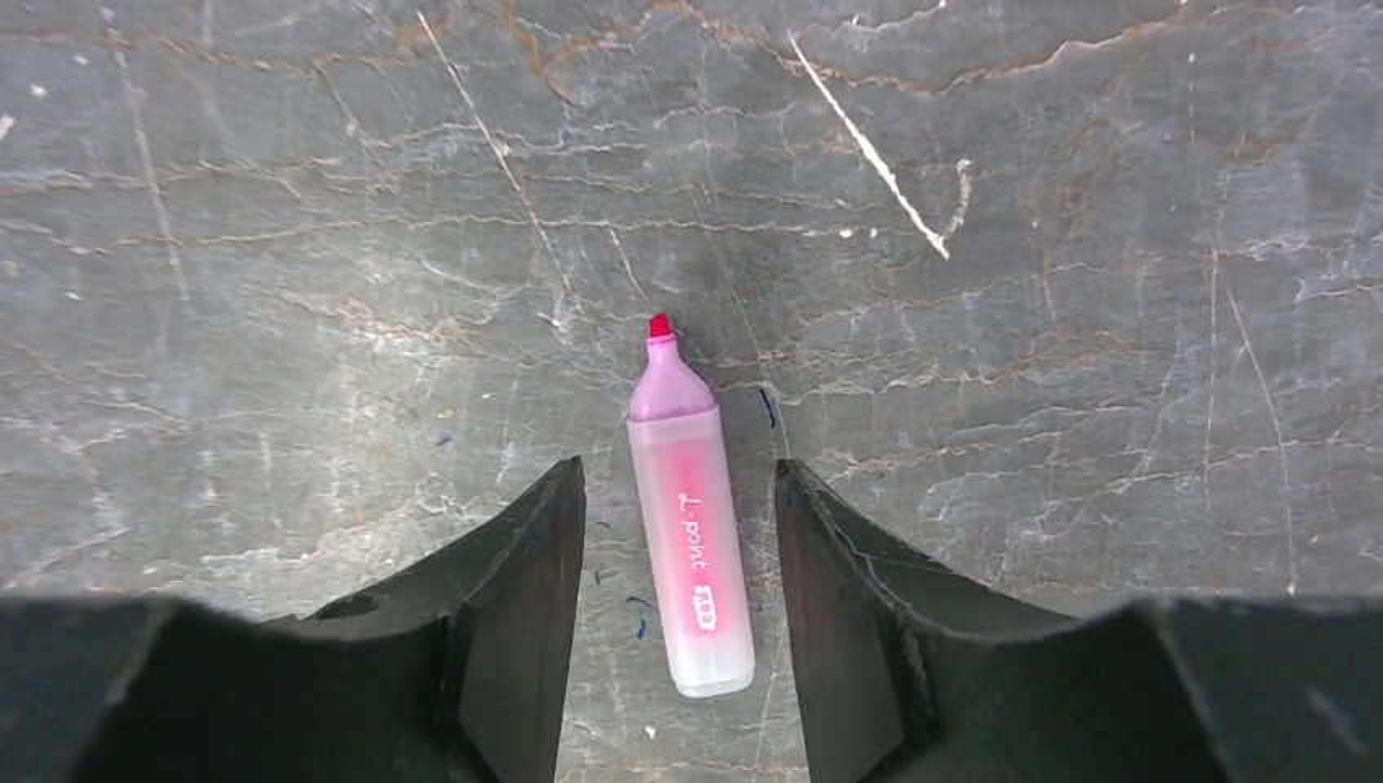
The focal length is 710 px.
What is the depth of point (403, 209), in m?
0.17
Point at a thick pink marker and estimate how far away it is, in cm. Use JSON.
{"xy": [674, 411], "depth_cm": 17.4}
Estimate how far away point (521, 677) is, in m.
0.09
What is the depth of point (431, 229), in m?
0.18
